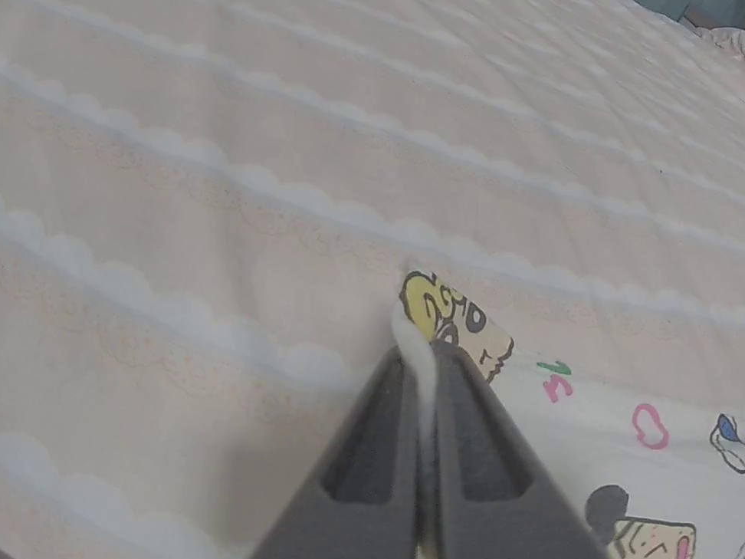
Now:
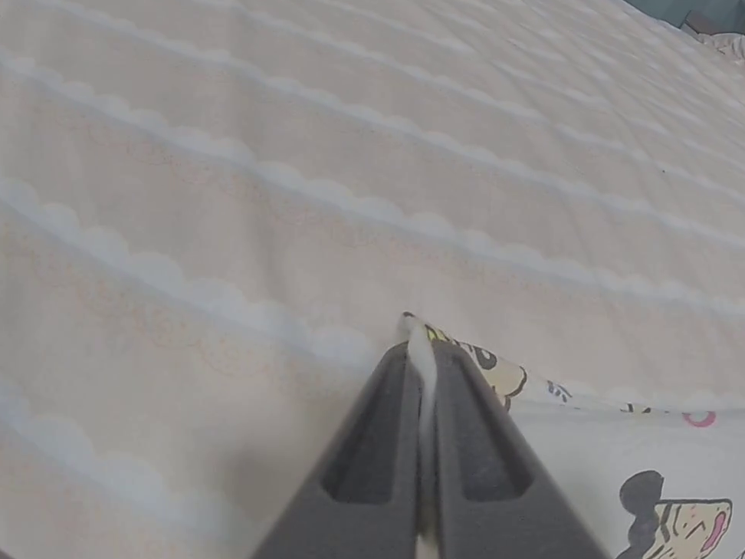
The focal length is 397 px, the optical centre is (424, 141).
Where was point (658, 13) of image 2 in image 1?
[656, 6]
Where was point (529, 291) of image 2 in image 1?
[516, 303]
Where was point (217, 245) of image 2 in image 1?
[184, 255]
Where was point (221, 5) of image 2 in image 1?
out of view
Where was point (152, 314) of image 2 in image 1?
[115, 329]
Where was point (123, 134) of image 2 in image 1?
[92, 136]
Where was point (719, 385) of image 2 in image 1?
[714, 399]
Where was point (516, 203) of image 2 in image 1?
[505, 207]
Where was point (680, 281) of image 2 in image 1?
[676, 288]
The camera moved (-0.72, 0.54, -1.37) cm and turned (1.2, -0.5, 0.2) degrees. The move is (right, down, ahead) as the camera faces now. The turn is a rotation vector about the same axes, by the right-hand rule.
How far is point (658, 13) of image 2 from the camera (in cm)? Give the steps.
Match in image 1: (656, 6)
Lens distortion: too large to triangulate
Depth by eye ≈ 131.0 cm
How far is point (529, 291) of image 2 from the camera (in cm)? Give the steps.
Match in image 1: (516, 303)
Lens distortion: too large to triangulate
Depth by eye ≈ 20.3 cm
